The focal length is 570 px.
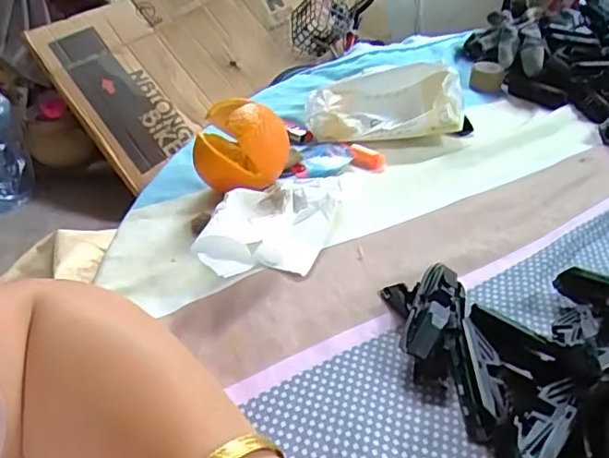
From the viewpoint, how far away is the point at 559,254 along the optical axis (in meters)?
0.397

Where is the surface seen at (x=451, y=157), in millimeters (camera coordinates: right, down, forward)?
(134, -65, 516)

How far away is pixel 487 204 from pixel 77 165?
209.0 centimetres

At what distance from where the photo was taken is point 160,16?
2321mm

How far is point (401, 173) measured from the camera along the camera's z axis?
1.657ft

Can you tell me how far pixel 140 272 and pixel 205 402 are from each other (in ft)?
0.606

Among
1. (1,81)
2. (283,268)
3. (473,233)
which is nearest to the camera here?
(283,268)

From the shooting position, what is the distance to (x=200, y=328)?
1.118 feet

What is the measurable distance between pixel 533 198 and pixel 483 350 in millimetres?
205

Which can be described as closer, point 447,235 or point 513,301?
point 513,301

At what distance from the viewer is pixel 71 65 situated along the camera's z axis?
2.098 m

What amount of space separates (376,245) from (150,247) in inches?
6.57

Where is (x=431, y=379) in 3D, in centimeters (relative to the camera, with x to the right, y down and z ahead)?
(6.8, 8.1, 30.3)

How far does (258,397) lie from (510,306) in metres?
0.170

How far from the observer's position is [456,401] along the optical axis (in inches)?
11.69

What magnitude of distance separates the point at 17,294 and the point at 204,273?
13.5cm

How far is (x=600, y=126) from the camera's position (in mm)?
573

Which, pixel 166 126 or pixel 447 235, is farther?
pixel 166 126

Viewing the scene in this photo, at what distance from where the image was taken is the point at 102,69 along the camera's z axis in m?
2.157

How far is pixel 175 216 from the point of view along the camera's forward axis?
1.499 feet

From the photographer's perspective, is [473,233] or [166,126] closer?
[473,233]

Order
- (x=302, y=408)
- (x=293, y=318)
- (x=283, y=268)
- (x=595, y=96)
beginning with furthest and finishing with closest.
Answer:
(x=595, y=96)
(x=283, y=268)
(x=293, y=318)
(x=302, y=408)

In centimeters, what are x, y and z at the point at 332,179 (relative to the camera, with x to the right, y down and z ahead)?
(2.4, -4.2, 48.2)
